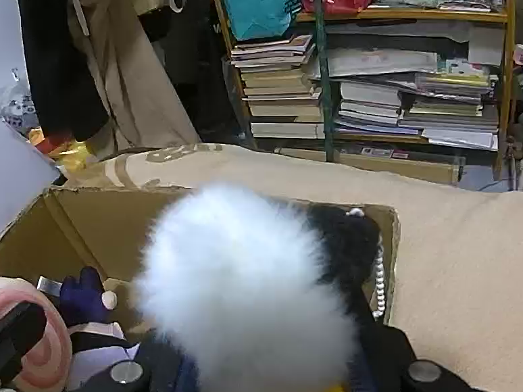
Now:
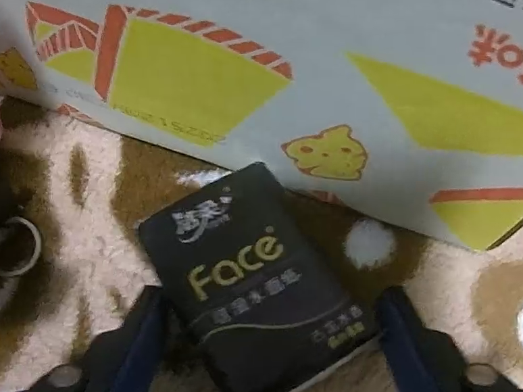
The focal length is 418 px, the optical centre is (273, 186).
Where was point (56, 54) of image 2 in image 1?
out of view
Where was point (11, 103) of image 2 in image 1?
out of view
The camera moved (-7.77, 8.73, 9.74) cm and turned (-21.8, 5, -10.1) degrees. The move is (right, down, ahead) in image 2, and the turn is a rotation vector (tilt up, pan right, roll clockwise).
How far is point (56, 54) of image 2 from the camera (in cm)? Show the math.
Same point in image 1: out of view, so can't triangulate
Depth ≈ 12.1 cm
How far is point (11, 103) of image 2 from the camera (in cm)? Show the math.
Same point in image 1: out of view, so can't triangulate
Depth ≈ 16.7 cm
